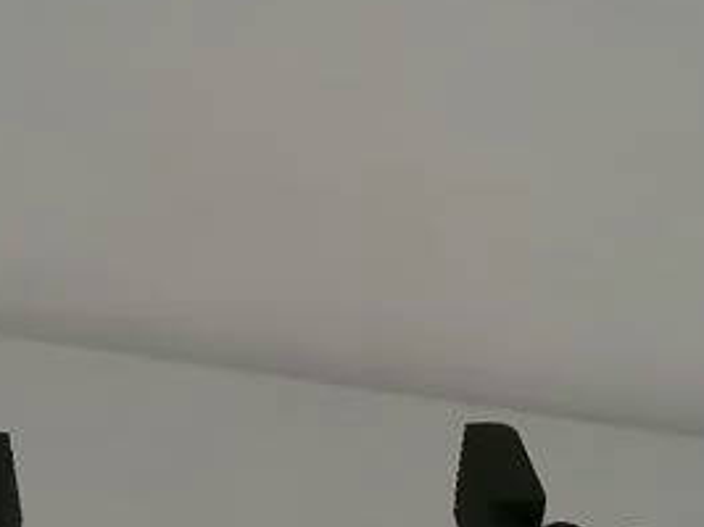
Measured in 3D, the distance from pixel (167, 328) to pixel (67, 3) is 15 centimeters.
Measured from the camera, the closer of pixel (520, 80) and pixel (114, 320) is pixel (520, 80).
Measured from the camera, pixel (112, 270) is 44 centimeters away.
Seen from the camera, pixel (67, 3) lies at a depth of 39 centimeters.
